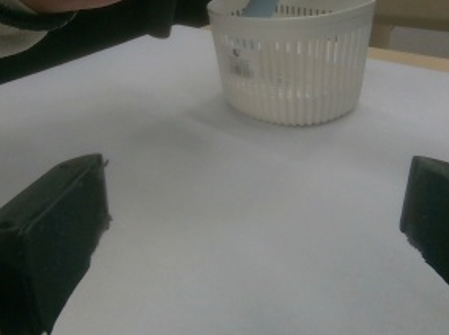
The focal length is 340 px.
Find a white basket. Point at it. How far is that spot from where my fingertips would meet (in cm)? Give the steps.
Where the fingertips would meet: at (248, 166), depth ≈ 11.2 cm
White basket: at (293, 58), depth ≈ 28.6 cm
Forward = object depth - fingertip depth = 28.6 - 11.2 = 17.4 cm
Right of the fingertips ≈ 5.1 cm
Down from the fingertips ≈ -7.9 cm
Straight-line distance = √(forward² + right² + down²) = √(17.4² + 5.1² + (-7.9)²) = 19.8 cm
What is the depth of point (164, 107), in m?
0.382
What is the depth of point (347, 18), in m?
0.272
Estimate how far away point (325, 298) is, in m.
0.181
